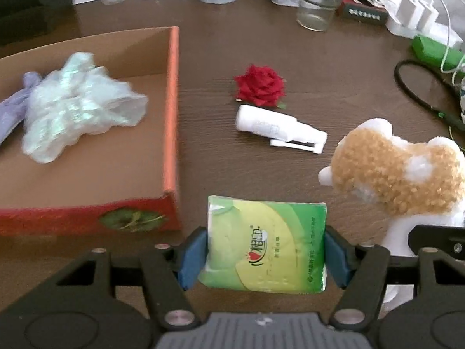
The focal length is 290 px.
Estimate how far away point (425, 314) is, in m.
0.054
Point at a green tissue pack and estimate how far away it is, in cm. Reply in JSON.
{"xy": [265, 244], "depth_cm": 13.8}
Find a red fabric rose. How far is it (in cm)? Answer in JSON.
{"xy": [260, 85], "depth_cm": 32.5}
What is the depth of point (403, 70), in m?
0.453
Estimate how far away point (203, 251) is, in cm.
13.3
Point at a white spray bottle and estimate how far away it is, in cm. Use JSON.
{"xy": [279, 130], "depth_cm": 30.6}
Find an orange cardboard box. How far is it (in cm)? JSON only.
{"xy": [173, 117], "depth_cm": 23.5}
